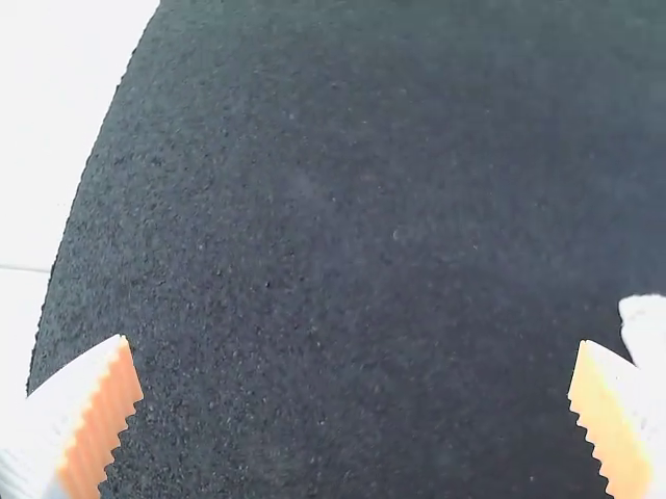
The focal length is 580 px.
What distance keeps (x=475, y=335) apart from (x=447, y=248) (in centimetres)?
4.7

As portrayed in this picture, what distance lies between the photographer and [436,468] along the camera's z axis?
0.728ft

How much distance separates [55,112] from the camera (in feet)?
1.00

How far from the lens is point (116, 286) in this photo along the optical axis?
0.809 feet

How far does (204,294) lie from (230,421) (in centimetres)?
6.1

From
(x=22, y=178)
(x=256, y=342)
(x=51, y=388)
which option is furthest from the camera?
(x=22, y=178)

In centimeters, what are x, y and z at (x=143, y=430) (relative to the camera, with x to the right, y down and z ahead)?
(-8.9, 7.1, 21.3)

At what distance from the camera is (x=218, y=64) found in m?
0.34

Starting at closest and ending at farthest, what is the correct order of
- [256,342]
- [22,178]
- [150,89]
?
[256,342] → [22,178] → [150,89]

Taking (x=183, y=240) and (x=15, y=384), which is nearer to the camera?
(x=15, y=384)

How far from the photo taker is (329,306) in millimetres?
256

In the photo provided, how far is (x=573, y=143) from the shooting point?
341 mm

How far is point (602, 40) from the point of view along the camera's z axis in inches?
16.96

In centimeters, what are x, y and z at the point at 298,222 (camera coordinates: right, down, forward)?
(-3.0, -1.8, 27.8)

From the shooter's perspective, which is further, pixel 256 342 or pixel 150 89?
pixel 150 89

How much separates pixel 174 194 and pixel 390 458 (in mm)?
166

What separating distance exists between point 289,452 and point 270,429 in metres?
0.01

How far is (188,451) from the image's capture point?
212 millimetres

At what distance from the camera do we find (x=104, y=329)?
0.23 meters

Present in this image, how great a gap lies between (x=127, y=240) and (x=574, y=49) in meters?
0.36

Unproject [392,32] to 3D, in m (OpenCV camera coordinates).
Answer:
(0.024, -0.161, 0.379)

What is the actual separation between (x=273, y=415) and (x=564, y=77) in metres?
0.32
